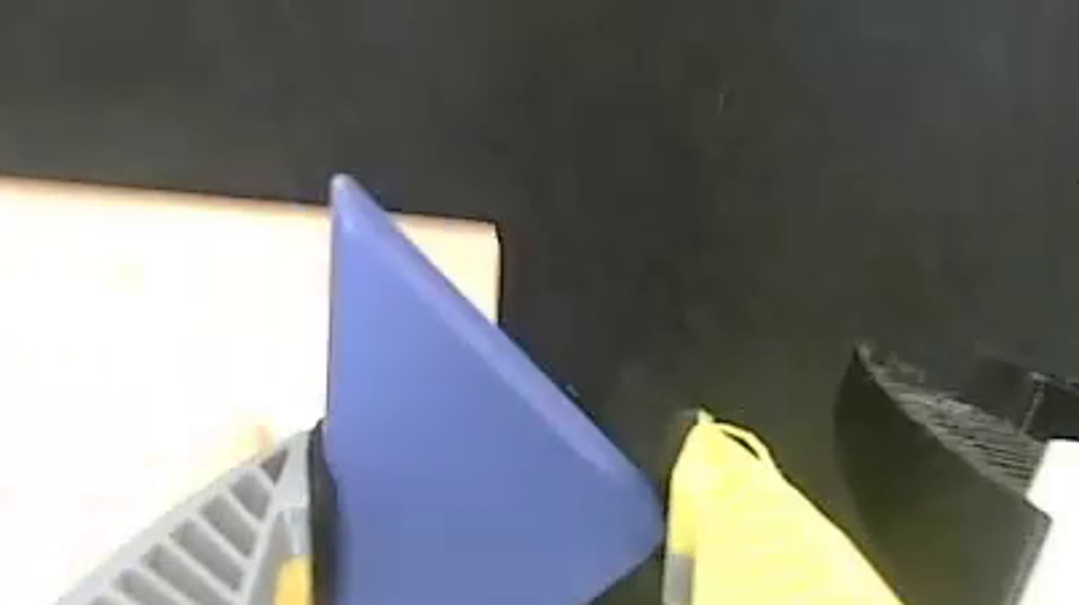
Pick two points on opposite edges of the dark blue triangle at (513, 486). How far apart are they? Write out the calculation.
Actual span ≈ 3.2 cm
Edges: (337, 483), (653, 490)
Span in the image = √((653 - 337)² + (490 - 483)²) = 316 px
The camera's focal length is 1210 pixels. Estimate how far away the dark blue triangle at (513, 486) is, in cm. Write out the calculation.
Depth = focal length · actual span / span in the image = 1210 · 3.2 / 316 = 12.3 cm
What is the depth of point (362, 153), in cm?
21.0
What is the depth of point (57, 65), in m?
0.195
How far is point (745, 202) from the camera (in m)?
0.237
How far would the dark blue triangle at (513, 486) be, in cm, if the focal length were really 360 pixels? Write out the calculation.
Depth = focal length · actual span / span in the image = 360 · 3.2 / 316 = 3.6 cm
